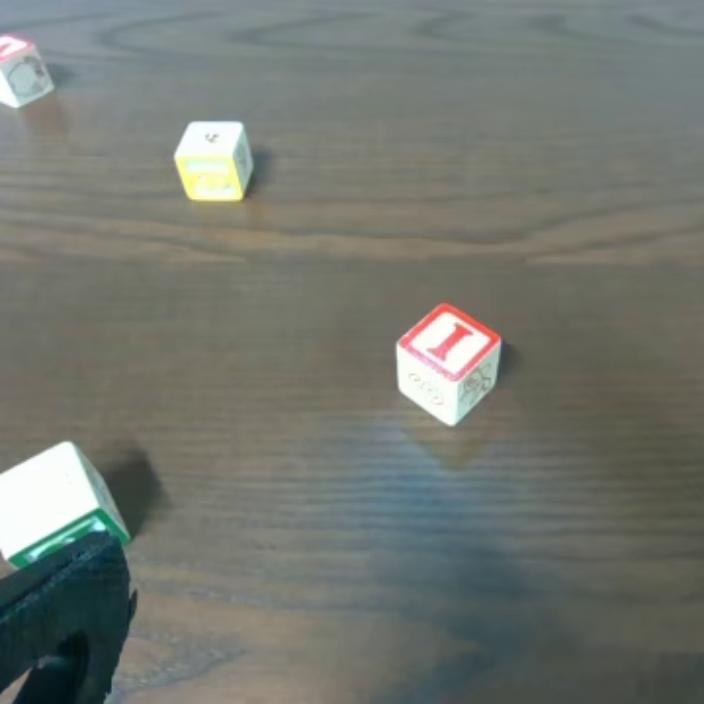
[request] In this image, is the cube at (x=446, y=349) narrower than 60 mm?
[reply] yes
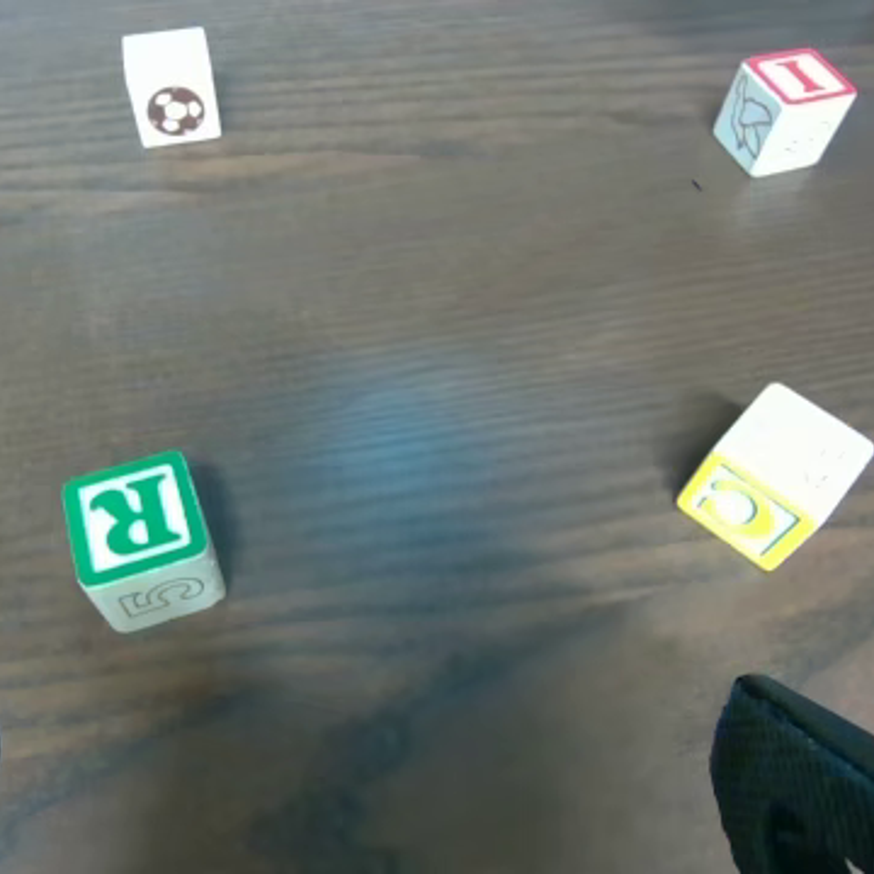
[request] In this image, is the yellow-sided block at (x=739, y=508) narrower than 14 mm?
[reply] no
